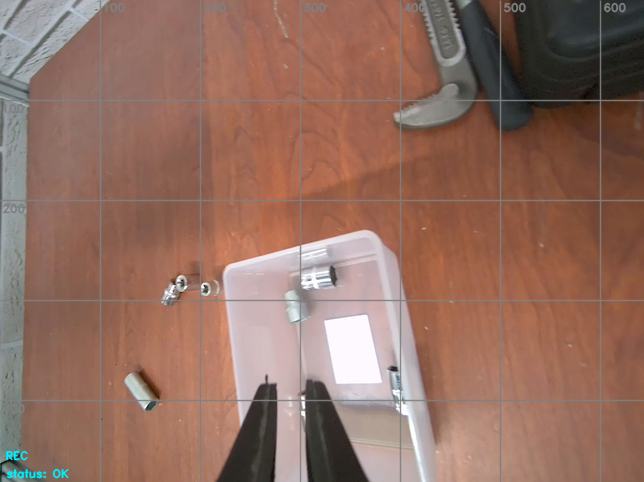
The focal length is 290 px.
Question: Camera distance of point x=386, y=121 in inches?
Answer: About 8.8 inches from the camera.

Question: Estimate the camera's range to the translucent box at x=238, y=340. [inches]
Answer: Depth: 7.5 inches.

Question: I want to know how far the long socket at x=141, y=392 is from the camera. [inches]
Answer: Close to 12.7 inches.

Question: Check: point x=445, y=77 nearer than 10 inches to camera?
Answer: Yes.

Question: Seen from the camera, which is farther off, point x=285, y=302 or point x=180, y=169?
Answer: Point x=180, y=169, it's more distant.

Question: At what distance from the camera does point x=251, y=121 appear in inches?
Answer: Maybe 11.0 inches.

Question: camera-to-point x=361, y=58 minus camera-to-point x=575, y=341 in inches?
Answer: Something like 2.2 inches.

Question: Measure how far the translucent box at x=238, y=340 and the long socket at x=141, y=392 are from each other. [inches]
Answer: It comes to 9.0 inches.

